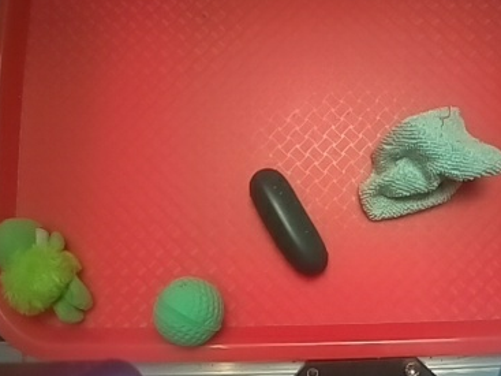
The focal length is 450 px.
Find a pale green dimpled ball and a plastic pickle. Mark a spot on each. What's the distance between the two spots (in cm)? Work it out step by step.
Pale green dimpled ball: at (187, 309), depth ≈ 25.1 cm
Plastic pickle: at (287, 222), depth ≈ 26.4 cm
Difference in the image plane ≈ 7.4 cm
Depth difference = 26.4 − 25.1 = 1.3 cm
Total distance = √(difference in the image plane² + depth difference²) = √(7.4² + 1.3²) = 7.5 cm
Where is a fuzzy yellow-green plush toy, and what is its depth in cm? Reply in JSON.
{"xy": [37, 270], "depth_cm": 25.6}
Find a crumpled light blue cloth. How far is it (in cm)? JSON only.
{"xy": [426, 164], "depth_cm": 25.0}
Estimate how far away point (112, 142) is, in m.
0.286
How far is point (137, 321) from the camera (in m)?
0.276
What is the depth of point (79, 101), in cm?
28.9
